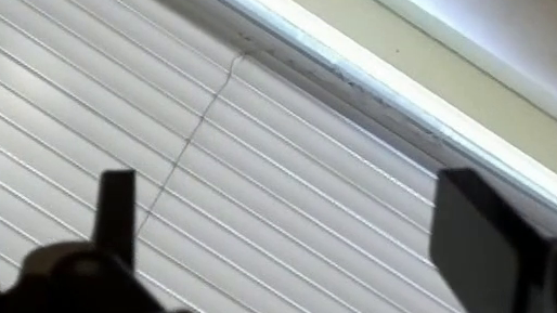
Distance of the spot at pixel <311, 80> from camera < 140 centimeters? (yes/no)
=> Yes.
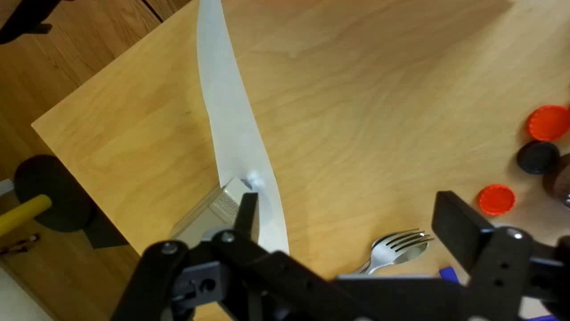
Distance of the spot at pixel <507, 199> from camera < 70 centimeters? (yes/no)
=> Yes.
